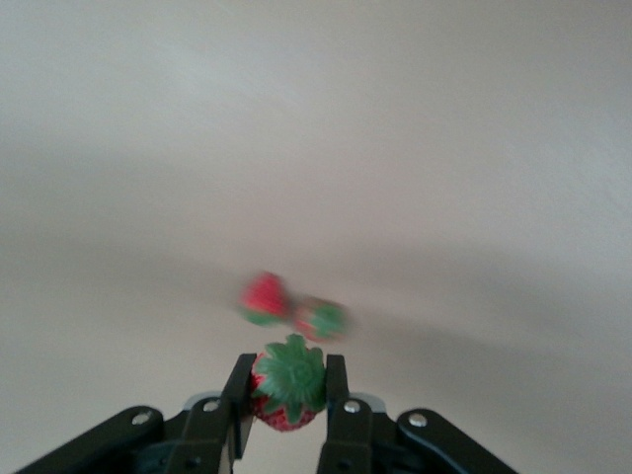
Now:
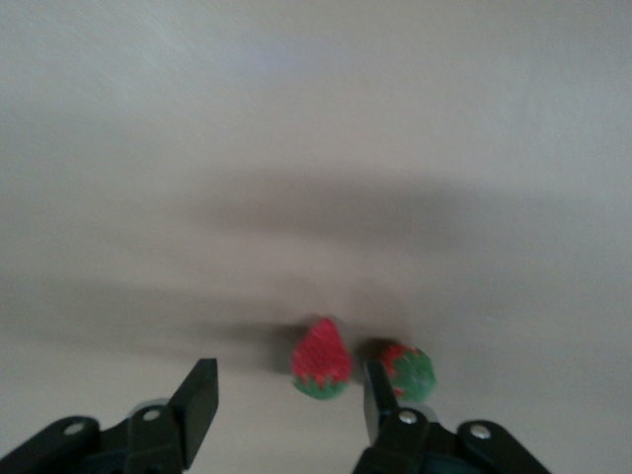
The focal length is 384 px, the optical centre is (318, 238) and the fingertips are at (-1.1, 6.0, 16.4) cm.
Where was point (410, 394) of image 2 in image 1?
[321, 331]
